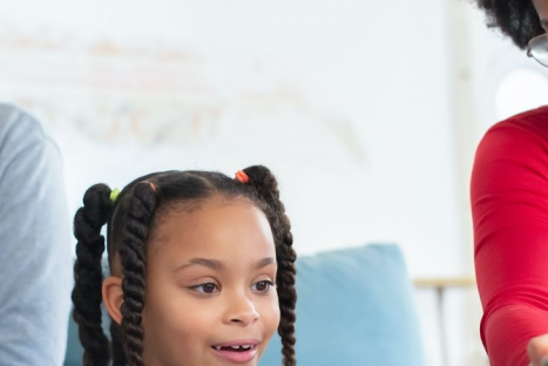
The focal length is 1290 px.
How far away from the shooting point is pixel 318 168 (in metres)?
3.93

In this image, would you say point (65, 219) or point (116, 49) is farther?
point (116, 49)

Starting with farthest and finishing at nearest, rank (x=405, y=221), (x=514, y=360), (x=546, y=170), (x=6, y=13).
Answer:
(x=405, y=221)
(x=6, y=13)
(x=546, y=170)
(x=514, y=360)

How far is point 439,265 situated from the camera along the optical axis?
4.15 metres

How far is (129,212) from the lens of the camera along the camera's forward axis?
1496mm

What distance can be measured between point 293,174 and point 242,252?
2.42 m

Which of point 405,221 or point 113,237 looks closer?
point 113,237

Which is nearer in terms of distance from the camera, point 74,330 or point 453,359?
point 74,330

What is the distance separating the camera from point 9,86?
3.41 metres

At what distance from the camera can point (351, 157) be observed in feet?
13.1

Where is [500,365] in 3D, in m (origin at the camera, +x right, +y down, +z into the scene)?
(0.24, 0.20, 1.39)

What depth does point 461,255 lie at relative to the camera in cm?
420

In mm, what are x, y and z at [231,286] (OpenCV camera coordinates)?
(-47, 116, 1443)

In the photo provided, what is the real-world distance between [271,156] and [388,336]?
109 cm

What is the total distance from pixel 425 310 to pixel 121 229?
8.77ft

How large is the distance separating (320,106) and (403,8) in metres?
0.49

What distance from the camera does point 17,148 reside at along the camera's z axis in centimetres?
212

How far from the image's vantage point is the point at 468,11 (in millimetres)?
4302

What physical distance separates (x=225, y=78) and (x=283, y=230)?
222cm

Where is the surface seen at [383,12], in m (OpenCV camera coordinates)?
(0.35, -0.55, 4.15)

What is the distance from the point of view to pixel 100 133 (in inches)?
139

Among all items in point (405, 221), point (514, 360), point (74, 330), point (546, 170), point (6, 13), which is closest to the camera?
point (514, 360)

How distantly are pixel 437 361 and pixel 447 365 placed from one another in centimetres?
4
